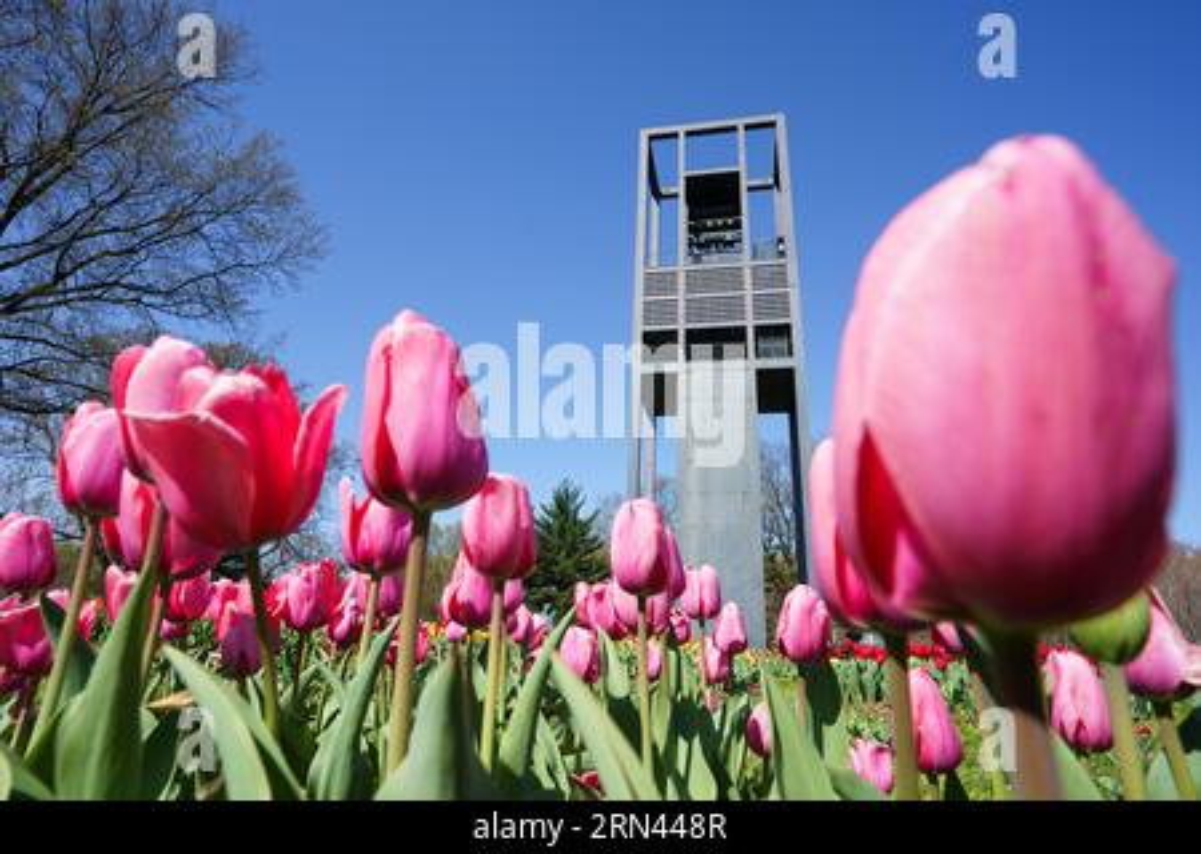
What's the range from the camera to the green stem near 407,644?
412 mm
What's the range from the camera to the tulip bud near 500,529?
610 mm
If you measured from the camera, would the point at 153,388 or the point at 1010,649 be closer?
The point at 1010,649
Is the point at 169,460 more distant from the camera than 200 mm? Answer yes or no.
Yes
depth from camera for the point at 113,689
381 mm
